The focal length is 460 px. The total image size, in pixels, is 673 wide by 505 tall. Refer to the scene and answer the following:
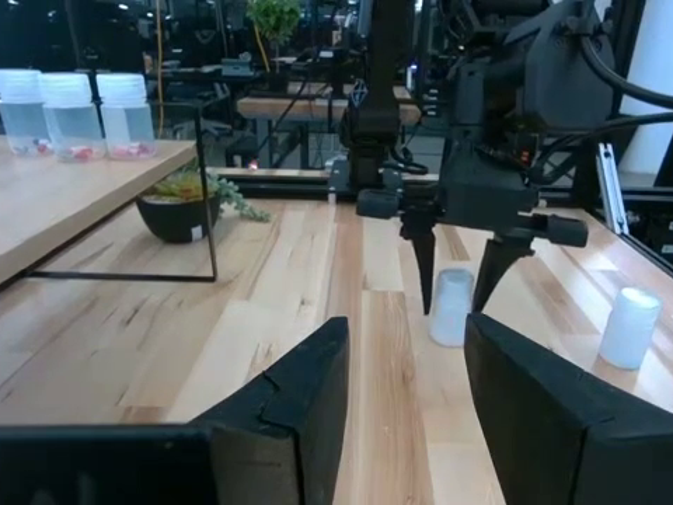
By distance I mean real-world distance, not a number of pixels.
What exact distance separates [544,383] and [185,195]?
55.0cm

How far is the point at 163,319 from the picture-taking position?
1.419 feet

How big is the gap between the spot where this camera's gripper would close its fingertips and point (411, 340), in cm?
30.2

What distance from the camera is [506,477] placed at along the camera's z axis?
81 mm

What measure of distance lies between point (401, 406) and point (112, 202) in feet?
0.783

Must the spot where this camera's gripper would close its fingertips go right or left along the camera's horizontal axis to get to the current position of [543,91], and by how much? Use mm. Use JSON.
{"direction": "right", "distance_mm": 105}

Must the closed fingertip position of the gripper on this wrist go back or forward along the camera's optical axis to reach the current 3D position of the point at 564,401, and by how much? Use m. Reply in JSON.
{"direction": "back", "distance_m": 0.047}

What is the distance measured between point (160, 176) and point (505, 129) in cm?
26.3

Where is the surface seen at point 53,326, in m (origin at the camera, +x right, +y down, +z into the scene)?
(-0.253, 0.066, 0.421)

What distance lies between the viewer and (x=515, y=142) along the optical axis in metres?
0.312

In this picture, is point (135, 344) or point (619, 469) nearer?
point (619, 469)

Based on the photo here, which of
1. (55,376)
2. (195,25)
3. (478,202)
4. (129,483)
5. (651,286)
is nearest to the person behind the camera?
(129,483)

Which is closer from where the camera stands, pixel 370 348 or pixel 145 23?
pixel 370 348

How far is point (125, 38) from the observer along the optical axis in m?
3.794

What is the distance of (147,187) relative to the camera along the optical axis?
0.343 m

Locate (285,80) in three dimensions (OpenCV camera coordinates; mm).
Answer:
(-262, -897, 2396)

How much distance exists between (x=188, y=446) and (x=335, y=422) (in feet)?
0.172

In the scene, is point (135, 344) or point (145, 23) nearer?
point (135, 344)

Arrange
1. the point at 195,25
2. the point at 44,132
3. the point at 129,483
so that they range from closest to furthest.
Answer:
the point at 129,483 < the point at 44,132 < the point at 195,25

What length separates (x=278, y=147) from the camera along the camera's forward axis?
2.953m

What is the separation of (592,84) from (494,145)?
7.3cm

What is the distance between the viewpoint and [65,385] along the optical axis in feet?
1.147

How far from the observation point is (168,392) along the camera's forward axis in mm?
342

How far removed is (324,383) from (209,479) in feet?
0.122

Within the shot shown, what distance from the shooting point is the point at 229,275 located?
1.676ft

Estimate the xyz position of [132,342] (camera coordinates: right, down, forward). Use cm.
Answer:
(-17.4, 7.8, 39.8)

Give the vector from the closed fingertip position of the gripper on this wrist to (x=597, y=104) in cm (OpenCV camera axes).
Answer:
(14.4, -11.2, 16.1)
